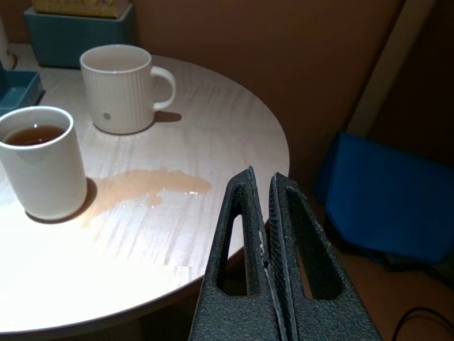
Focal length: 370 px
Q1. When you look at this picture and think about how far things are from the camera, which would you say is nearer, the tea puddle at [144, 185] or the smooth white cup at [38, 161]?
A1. The smooth white cup.

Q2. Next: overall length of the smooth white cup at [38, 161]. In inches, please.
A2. 4.6 in.

